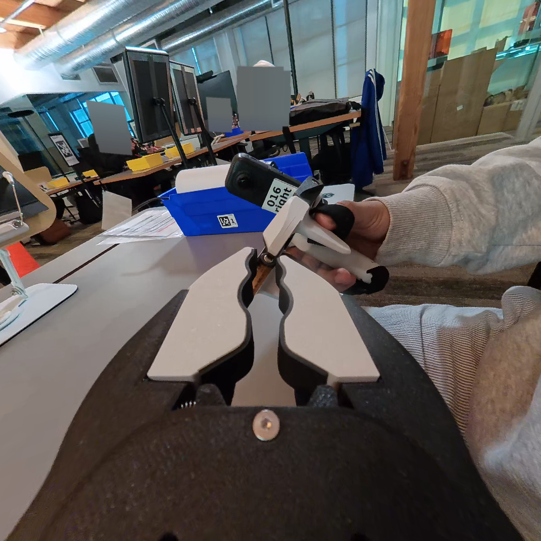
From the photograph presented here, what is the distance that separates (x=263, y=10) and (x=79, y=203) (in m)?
5.531

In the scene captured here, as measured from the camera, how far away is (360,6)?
15.608 ft

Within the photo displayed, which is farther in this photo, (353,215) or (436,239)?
(436,239)

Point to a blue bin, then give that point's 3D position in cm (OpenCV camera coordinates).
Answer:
[210,210], at (-12.3, -12.3, 46.9)

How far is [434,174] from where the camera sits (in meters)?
0.249

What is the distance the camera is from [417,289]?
1.181 metres

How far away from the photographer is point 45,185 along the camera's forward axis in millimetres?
3484

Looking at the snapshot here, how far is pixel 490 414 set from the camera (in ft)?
0.586

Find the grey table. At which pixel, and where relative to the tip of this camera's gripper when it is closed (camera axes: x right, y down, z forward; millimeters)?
[88,307], offset (-300, 71, 231)

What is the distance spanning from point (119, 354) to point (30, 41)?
780.5 centimetres

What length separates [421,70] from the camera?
1.974m

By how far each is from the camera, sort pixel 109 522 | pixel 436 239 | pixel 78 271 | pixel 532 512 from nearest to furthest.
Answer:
1. pixel 109 522
2. pixel 532 512
3. pixel 436 239
4. pixel 78 271

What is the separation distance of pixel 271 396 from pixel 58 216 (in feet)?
17.802

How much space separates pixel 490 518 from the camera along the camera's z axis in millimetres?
41

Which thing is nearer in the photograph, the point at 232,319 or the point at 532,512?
the point at 232,319

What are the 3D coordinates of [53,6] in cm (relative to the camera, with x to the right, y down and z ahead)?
(-417.3, -507.3, 436.8)

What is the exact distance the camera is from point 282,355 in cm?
7.3

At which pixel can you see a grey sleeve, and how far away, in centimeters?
(468, 210), 22.9 centimeters

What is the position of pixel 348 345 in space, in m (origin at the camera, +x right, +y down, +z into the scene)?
(0.025, 0.024, 0.073)

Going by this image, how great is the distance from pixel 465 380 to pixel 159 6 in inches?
259.97
